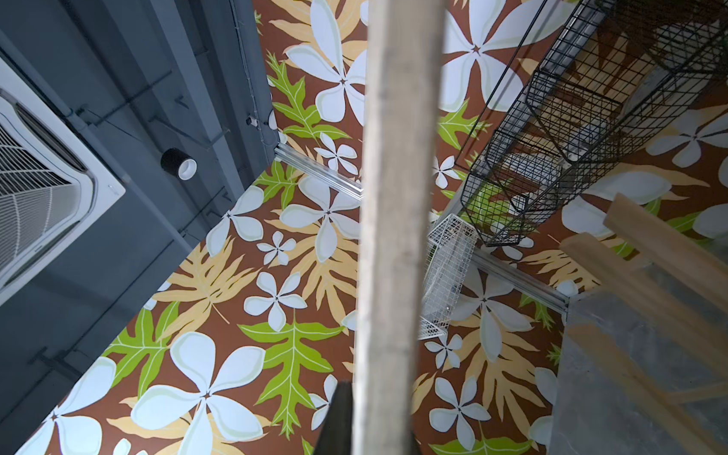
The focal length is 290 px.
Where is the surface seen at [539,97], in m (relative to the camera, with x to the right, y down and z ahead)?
(0.270, -0.185, 0.444)

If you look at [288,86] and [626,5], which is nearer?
[626,5]

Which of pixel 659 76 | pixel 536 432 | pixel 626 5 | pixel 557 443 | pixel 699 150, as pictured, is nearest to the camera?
pixel 626 5

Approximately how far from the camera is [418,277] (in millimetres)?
52

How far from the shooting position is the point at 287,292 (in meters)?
0.736

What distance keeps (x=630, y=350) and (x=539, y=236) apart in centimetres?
26.6

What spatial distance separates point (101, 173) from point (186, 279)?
1284 millimetres

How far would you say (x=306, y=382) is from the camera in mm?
649

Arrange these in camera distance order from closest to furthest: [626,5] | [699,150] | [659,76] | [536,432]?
[626,5], [659,76], [699,150], [536,432]

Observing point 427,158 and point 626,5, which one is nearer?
point 427,158

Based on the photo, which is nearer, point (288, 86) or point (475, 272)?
point (288, 86)

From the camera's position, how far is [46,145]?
4.147 feet

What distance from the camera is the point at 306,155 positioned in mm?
897

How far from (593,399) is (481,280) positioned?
1.123 feet

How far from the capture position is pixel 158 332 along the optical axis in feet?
2.144

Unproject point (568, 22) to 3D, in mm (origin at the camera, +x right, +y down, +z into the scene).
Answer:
(257, -239, 364)

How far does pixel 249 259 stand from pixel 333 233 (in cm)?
23.2

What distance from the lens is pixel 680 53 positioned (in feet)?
1.162

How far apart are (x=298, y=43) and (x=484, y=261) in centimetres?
69.7

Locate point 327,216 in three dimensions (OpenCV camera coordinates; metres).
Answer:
(-0.105, -0.029, 0.858)

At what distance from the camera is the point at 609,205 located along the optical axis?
0.553m

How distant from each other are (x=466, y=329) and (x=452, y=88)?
1.810 feet

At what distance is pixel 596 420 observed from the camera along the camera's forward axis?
1.730 feet
